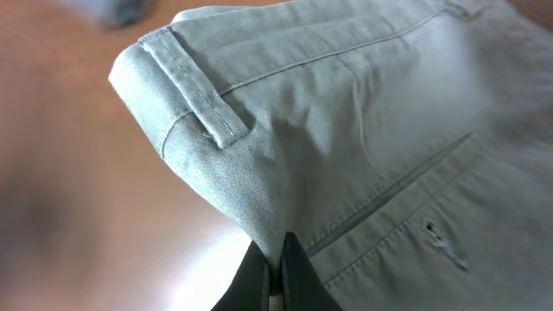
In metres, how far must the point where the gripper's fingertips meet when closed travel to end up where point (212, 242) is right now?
0.14

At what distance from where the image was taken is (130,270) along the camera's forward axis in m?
0.24

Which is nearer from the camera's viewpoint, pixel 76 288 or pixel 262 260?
pixel 262 260

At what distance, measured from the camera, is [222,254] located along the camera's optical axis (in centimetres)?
21.8

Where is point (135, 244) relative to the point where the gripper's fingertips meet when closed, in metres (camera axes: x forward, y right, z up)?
(0.145, -0.119, -0.043)

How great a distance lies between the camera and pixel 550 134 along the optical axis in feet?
0.56

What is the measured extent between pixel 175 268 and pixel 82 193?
4.72 inches

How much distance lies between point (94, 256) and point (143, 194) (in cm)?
7.3

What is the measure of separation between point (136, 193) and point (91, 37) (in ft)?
0.56

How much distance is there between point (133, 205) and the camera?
244 millimetres

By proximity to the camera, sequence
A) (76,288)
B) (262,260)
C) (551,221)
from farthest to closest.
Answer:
(76,288) > (551,221) > (262,260)

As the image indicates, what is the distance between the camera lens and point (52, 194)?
0.889ft

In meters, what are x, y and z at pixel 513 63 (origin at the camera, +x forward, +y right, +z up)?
(0.178, 0.154, 0.058)

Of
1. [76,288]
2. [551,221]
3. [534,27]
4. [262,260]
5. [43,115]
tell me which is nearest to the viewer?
[262,260]

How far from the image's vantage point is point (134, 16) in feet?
0.85

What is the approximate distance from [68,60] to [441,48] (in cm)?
33.9

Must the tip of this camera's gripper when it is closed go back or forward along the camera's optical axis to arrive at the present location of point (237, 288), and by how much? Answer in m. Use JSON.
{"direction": "back", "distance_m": 0.032}

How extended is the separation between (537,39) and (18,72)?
465 mm

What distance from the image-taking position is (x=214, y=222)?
222 millimetres

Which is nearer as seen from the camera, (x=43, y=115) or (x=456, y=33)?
(x=456, y=33)

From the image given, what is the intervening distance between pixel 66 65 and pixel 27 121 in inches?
2.91

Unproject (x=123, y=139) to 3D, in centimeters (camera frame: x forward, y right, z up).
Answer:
(25.5, -13.8, 1.4)

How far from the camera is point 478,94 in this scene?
7.03 inches

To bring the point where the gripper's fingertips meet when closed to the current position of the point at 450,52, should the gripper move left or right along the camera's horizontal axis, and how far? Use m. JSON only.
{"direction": "right", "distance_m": 0.117}

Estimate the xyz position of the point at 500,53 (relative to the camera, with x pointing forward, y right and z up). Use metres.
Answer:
(0.180, 0.147, 0.066)

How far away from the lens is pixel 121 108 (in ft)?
0.85
